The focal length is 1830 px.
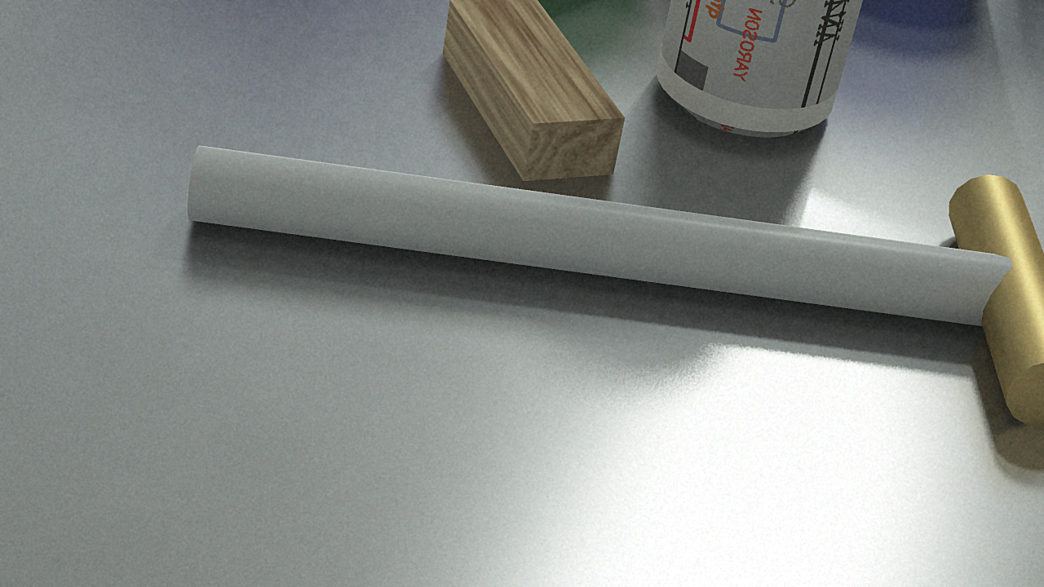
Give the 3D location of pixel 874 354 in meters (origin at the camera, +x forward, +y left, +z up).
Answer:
(0.605, -0.116, -0.020)

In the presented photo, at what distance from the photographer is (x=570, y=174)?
66.6cm

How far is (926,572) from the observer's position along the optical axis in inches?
20.53

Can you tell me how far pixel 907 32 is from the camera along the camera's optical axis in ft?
2.645

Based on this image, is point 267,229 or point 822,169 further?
point 822,169

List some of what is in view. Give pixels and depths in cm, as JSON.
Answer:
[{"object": "hammer", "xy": [668, 245], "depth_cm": 60.2}]

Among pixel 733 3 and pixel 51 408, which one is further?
pixel 733 3

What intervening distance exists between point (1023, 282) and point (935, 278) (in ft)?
0.094

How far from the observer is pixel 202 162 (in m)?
0.594

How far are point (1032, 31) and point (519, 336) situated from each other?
359 millimetres

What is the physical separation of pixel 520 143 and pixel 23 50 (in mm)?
191

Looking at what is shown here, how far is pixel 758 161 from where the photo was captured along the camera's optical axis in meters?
0.696

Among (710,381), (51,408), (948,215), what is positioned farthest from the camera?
(948,215)

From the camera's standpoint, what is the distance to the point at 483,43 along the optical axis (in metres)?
0.689

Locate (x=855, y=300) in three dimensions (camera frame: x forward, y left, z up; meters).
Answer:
(0.611, -0.111, -0.002)

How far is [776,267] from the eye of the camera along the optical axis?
605 mm

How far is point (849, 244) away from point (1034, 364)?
2.94 inches

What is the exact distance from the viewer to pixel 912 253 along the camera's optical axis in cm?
61.1
